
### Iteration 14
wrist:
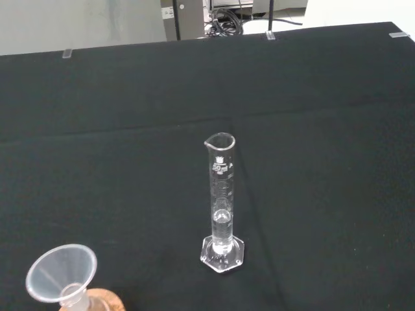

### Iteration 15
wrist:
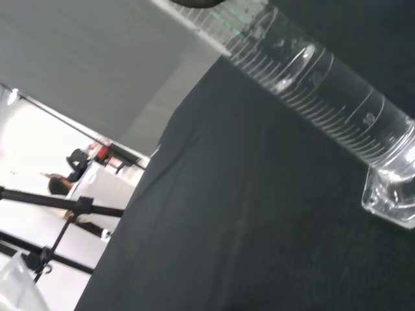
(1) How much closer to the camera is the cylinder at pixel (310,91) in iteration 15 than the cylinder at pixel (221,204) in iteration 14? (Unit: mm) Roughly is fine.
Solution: 299
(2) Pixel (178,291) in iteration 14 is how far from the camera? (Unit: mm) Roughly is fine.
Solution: 497
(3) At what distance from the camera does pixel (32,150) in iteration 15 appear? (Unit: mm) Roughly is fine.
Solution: 5699
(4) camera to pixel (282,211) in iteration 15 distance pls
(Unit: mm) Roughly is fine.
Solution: 270
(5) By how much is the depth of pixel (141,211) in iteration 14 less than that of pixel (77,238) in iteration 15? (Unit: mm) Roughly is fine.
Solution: 1887
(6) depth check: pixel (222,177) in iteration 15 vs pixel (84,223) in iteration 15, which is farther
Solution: pixel (84,223) in iteration 15
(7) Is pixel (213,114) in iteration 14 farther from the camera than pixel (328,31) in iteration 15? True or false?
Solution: True
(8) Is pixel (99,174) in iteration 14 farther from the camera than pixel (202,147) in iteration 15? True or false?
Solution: True
